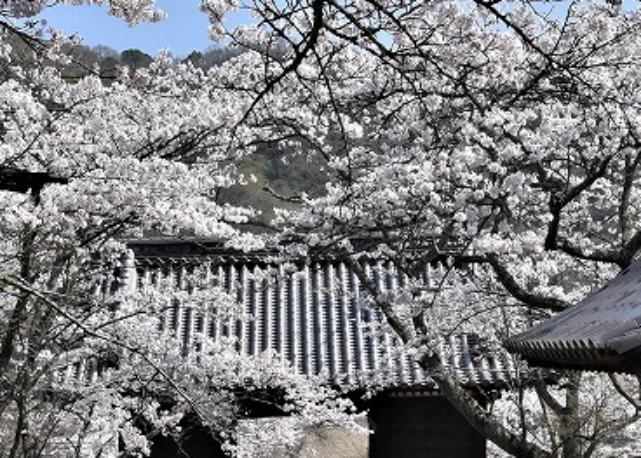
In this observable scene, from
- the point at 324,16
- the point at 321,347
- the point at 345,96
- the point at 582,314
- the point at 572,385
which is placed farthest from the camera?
the point at 321,347

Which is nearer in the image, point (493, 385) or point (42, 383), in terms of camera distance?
point (42, 383)

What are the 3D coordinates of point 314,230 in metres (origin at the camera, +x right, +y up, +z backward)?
(-0.07, -0.02, -14.52)

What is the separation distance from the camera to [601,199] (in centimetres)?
1607

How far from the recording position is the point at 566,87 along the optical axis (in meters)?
7.65

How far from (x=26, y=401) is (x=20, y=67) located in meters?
3.39

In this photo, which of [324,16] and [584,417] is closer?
[324,16]

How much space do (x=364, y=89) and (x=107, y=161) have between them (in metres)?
4.04

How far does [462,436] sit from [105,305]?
7435mm

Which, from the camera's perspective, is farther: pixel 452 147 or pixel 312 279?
pixel 312 279

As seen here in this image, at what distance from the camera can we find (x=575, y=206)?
14.4 metres

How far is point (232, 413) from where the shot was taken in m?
16.0

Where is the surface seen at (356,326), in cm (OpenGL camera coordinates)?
(63, -172, -2182)

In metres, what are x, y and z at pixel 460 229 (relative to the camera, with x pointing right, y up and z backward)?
(1.53, 0.00, -13.64)

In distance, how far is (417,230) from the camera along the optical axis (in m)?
14.2

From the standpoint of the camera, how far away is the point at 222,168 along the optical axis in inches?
591

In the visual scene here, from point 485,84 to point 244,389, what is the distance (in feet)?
31.0

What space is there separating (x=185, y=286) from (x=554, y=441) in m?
7.09

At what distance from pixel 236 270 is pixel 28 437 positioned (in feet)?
30.4

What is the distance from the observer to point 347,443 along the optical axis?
54.6 m

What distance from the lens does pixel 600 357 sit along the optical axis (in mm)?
6749

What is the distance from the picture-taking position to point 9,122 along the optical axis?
10.9 m

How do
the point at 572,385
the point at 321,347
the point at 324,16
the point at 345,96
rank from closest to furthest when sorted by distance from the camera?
1. the point at 324,16
2. the point at 345,96
3. the point at 572,385
4. the point at 321,347
